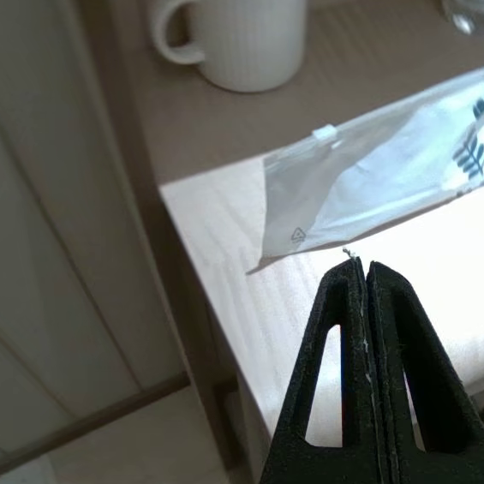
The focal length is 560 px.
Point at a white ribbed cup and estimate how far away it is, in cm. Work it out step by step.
Pixel: (247, 14)
Edge pixels: (152, 36), (304, 36)
Size in the image = 304 - 152 = 152 px
Physical size: about 10.8 cm
Depth = focal length * physical size / size in the image = 560 * 10.8 / 152 = 39.8 cm
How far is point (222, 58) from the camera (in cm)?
39.7
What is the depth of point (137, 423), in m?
1.084
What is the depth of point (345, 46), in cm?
44.4
